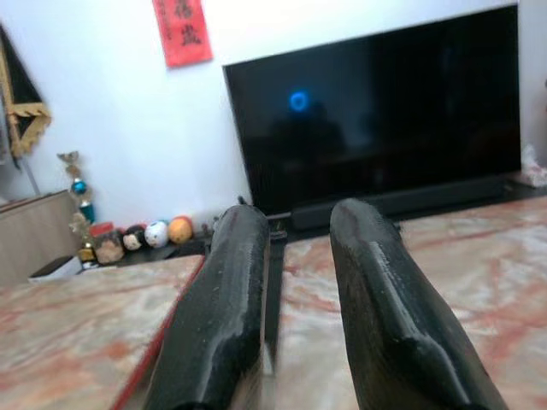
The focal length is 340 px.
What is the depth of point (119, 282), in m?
0.815
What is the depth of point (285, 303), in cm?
57.1
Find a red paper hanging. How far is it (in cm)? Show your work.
Position in the image: (183, 31)
Opposite edges: (160, 35), (206, 25)
Apparent size = √((206 - 160)² + (35 - 25)²) = 47 px
True size ≈ 19.8 cm
Distance = focal length × true size / apparent size = 340 × 19.8 / 47 = 143.2 cm
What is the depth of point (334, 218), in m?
0.099
